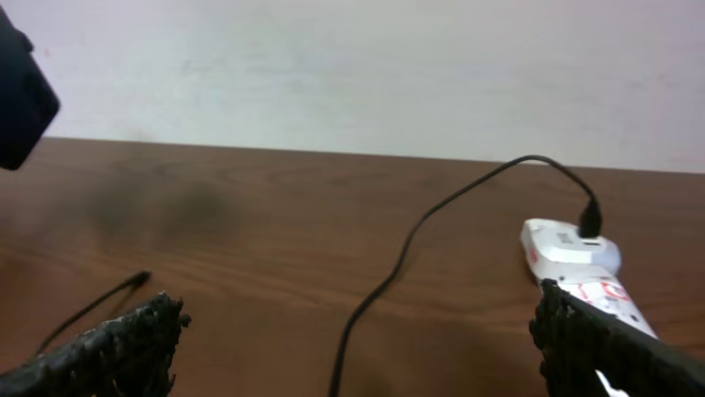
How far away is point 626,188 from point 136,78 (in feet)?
2.600

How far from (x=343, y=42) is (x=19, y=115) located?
395mm

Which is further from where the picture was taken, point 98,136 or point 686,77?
point 98,136

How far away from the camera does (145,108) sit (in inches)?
25.65

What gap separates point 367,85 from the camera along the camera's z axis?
56.2 centimetres

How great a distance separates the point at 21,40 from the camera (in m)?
0.261

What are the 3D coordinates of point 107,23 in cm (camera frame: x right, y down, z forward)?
(-40.0, -28.6, 58.6)

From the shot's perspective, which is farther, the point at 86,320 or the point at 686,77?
the point at 686,77

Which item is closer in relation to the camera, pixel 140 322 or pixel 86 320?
pixel 140 322

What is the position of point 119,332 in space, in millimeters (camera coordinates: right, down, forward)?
(-48, 28, 74)

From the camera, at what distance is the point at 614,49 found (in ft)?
1.599

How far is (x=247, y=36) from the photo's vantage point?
21.80 inches

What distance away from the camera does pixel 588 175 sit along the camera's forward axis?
52.0 centimetres

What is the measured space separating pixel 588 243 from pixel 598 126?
1.069ft

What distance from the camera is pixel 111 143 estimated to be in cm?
73.0

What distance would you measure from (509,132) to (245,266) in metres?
0.447

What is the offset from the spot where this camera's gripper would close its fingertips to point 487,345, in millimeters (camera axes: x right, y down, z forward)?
(112, 86, 194)

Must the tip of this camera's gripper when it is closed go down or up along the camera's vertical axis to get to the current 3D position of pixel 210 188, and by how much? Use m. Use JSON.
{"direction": "up", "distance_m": 0.048}

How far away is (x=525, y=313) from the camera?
1.033ft

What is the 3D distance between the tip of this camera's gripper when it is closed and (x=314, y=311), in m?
0.247

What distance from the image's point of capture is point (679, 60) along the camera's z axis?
0.482 meters

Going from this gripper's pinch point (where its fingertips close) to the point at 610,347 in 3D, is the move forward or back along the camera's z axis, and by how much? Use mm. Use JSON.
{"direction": "back", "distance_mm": 27}

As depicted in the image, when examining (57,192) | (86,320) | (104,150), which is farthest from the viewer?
(104,150)

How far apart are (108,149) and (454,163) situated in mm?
665

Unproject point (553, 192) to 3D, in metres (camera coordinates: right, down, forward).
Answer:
(0.279, -0.006, 0.486)

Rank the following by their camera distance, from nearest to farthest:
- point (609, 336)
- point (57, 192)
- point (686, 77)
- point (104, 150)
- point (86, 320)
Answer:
point (609, 336), point (86, 320), point (686, 77), point (57, 192), point (104, 150)

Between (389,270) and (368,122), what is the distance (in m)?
0.299
